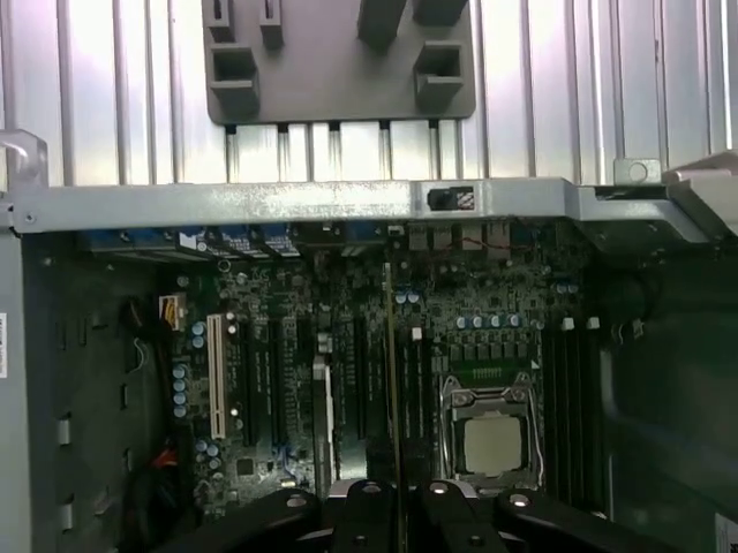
(1) If I'm looking through this camera, how far away is the spot at pixel column 431, row 149?
Solution: 0.363 metres.
(2) Ranking the spot at pixel column 329, row 134 and the spot at pixel column 167, row 214 by distance from the camera, which comes out farther?
Solution: The spot at pixel column 329, row 134.
(3) How far is the spot at pixel column 663, row 40 from where the picture was taken?
Solution: 0.382 metres.
(4) Tell me the distance from the viewpoint to the spot at pixel column 531, row 385.
Solution: 0.347 metres.
(5) the depth at the spot at pixel column 213, row 442?
Solution: 0.324 metres.
(6) How far does the camera sit from the spot at pixel column 147, row 101?
Solution: 0.343 metres.
